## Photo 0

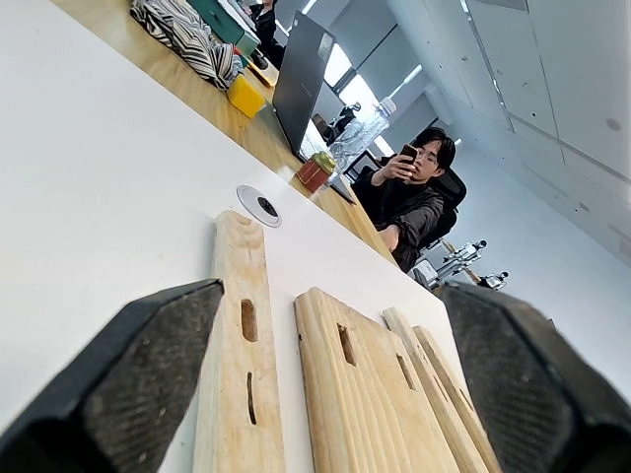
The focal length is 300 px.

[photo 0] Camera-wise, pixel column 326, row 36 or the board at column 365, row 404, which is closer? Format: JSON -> {"answer": "board at column 365, row 404"}
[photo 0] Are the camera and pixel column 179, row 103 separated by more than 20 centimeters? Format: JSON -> {"answer": true}
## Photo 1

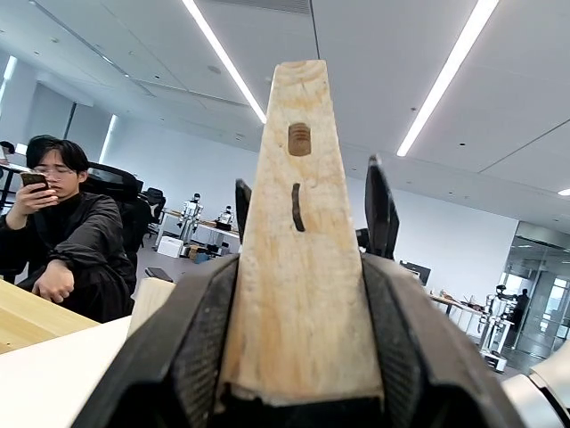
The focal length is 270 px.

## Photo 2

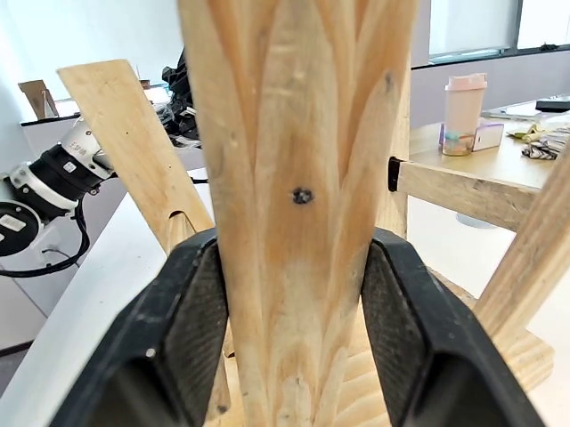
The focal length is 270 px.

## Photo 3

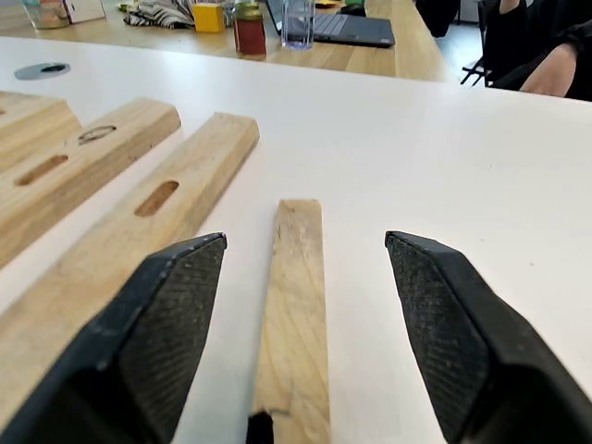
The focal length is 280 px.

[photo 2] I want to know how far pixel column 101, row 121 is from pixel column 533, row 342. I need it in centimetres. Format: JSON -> {"answer_cm": 29.5}
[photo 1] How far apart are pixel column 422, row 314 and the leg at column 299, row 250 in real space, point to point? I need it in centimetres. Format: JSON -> {"answer_cm": 4.2}
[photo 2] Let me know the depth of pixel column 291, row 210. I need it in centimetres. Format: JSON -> {"answer_cm": 6.5}
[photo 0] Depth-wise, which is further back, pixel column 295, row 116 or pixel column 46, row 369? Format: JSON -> {"answer": "pixel column 295, row 116"}
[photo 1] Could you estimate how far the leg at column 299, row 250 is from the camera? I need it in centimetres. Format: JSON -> {"answer_cm": 9.0}
